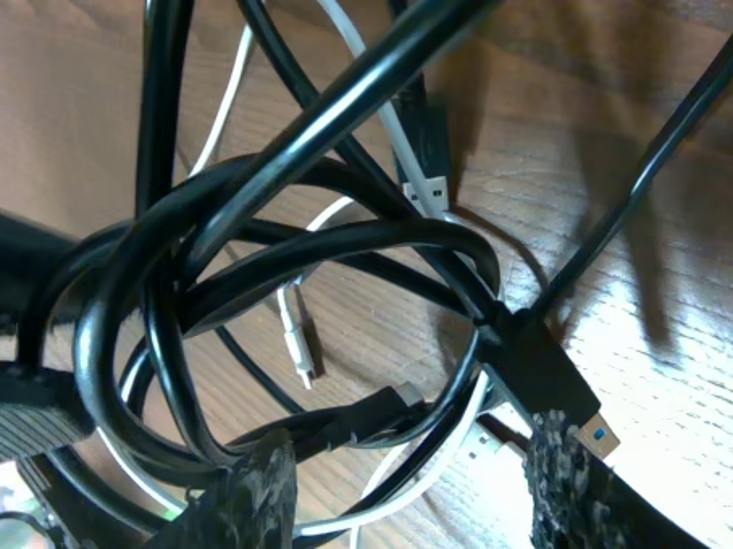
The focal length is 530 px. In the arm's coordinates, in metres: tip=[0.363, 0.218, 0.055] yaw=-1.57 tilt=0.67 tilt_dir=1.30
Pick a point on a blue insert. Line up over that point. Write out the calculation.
Blue insert: at (603, 433)
Where the gripper would land: (496, 403)
Gap right in the picture ≈ 0.019 m
Gap up in the picture ≈ -0.012 m
Picture right, in the arm's axes = (cos(yaw), sin(yaw)) = (cos(-1.57), sin(-1.57)) = (0.001, -1.000)
Picture up, in the arm's axes = (-sin(yaw), cos(yaw)) = (1.000, 0.001)
Move = gap right * picture right + gap up * picture up = 0.019 * (0.001, -1.000) + (-0.012) * (1.000, 0.001) = (-0.012, -0.019) m
Target = tip + move = (0.363, 0.218) + (-0.012, -0.019) = (0.351, 0.199) m
Length of the move = sqrt((-0.012)^2 + (-0.019)^2) = 0.022 m
Lined up to begin with (within 0.02 m)? 0.022 >= 0.02, so no
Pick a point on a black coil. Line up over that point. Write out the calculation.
Black coil: at (210, 243)
Where the gripper would land: (496, 403)
Gap right in the picture ≈ -0.023 m
Gap up in the picture ≈ 0.044 m
Picture right, in the arm's axes = (cos(yaw), sin(yaw)) = (cos(-1.57), sin(-1.57)) = (0.001, -1.000)
Picture up, in the arm's axes = (-sin(yaw), cos(yaw)) = (1.000, 0.001)
Move = gap right * picture right + gap up * picture up = -0.023 * (0.001, -1.000) + 0.044 * (1.000, 0.001) = (0.044, 0.023) m
Target = tip + move = (0.363, 0.218) + (0.044, 0.023) = (0.407, 0.241) m
Length of the move = sqrt(0.044^2 + 0.023^2) = 0.050 m
Lined up to begin with (within 0.02 m)? 0.050 >= 0.02, so no
